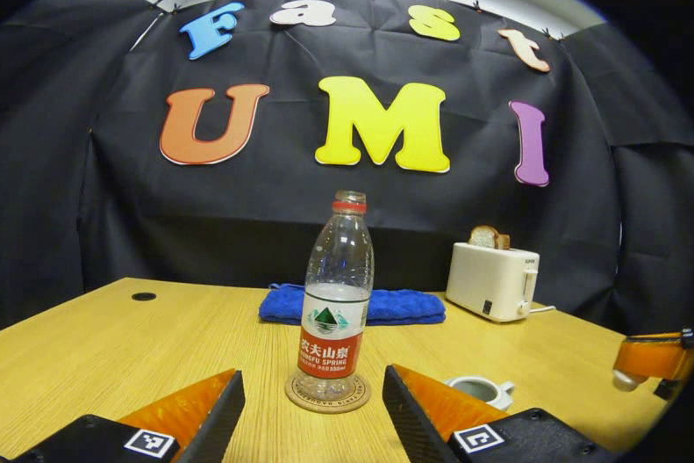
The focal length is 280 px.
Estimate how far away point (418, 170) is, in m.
0.601
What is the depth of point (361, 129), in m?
0.586
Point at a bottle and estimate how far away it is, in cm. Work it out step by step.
Pixel: (335, 305)
Edge pixels: (305, 292), (368, 298)
Span in the image = sqrt((368 - 305)^2 + (298 - 292)^2) = 63 px
Physical span: about 5.3 cm
Distance from the camera = focal length * physical span / span in the image = 280 * 5.3 / 63 = 23.6 cm
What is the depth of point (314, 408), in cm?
21.4
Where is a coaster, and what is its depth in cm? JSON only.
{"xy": [327, 396], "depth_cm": 22.7}
